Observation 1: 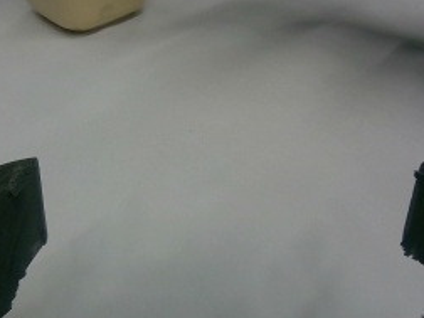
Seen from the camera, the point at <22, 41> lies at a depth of 10.7 inches.
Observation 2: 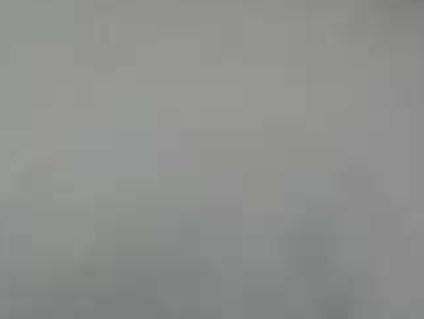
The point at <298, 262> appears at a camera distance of 6.6 inches.
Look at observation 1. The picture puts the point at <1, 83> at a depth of 9.2 inches.
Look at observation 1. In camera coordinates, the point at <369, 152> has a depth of 8.5 inches.
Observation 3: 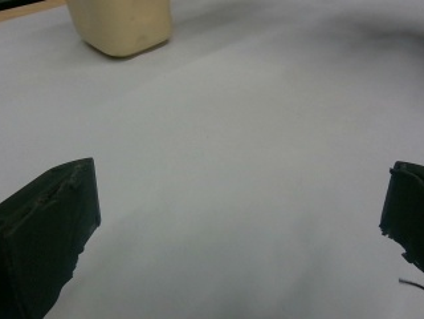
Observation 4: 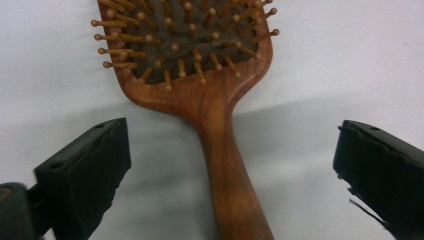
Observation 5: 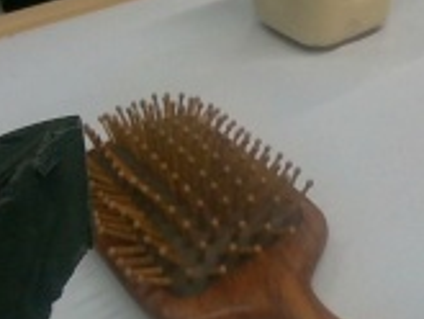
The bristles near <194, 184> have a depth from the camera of 9.3 inches.
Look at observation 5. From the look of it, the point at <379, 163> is 11.0 inches from the camera.
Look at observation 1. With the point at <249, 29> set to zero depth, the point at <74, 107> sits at -3.3 inches.
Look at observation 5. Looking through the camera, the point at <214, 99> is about 13.6 inches away.
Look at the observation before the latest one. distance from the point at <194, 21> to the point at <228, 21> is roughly 0.6 inches
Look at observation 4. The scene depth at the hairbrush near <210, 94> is 4.2 inches.
